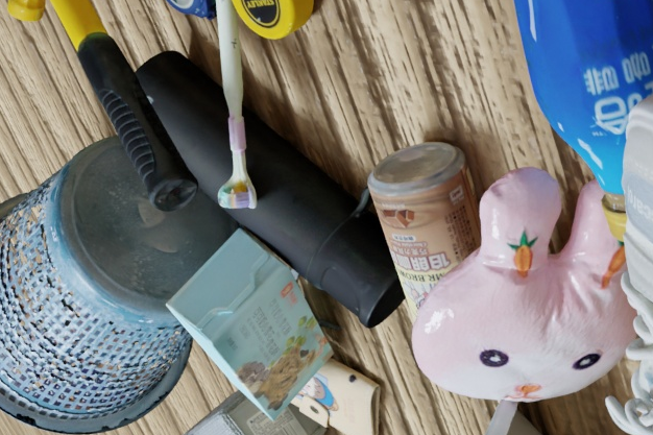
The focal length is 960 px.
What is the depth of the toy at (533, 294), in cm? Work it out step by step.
Edge pixels: (526, 167), (526, 402)
Real size across the view ≈ 12.5 cm
Size in pixels = 402 - 167 = 235 px
Distance from the camera = focal length * real size / size in pixels = 960 * 12.5 / 235 = 51.1 cm
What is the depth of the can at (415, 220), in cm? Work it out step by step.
Edge pixels: (447, 143), (412, 321)
Real size across the view ≈ 10.8 cm
Size in pixels = sqrt((447 - 412)^2 + (321 - 143)^2) = 181 px
Distance from the camera = focal length * real size / size in pixels = 960 * 10.8 / 181 = 57.3 cm
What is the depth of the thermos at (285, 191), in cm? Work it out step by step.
Edge pixels: (137, 77), (402, 299)
Real size across the view ≈ 24.0 cm
Size in pixels = sqrt((402 - 137)^2 + (299 - 77)^2) = 346 px
Distance from the camera = focal length * real size / size in pixels = 960 * 24.0 / 346 = 66.6 cm
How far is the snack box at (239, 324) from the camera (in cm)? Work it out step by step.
Edge pixels: (199, 268), (313, 376)
Real size across the view ≈ 11.6 cm
Size in pixels = sqrt((313 - 199)^2 + (376 - 268)^2) = 157 px
Distance from the camera = focal length * real size / size in pixels = 960 * 11.6 / 157 = 70.9 cm
